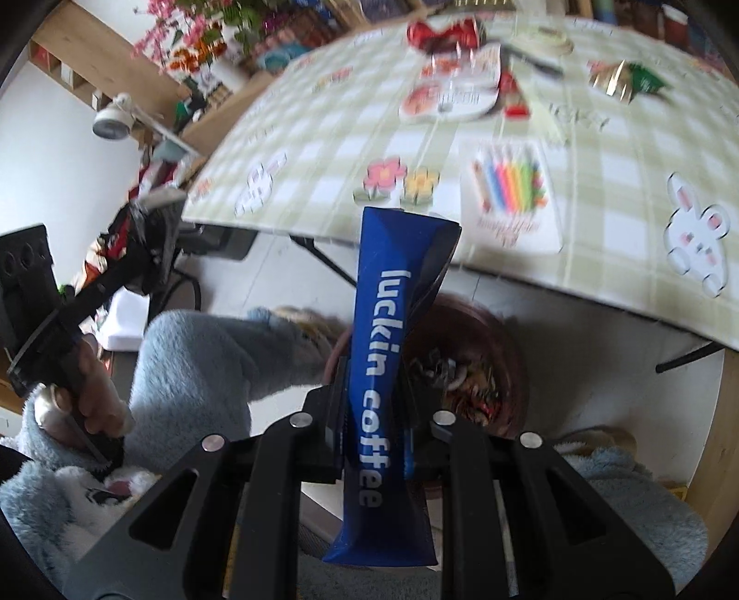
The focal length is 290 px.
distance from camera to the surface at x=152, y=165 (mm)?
1356 millimeters from the camera.

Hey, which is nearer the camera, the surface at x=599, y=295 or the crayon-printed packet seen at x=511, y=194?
It's the surface at x=599, y=295.

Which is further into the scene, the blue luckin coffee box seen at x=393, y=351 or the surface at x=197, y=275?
The surface at x=197, y=275.

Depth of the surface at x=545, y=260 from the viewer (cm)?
It's about 15.3 centimeters away.

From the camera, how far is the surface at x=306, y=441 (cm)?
Roughly 7.3 centimeters from the viewpoint.

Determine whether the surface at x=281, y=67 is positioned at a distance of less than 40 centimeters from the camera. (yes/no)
No.

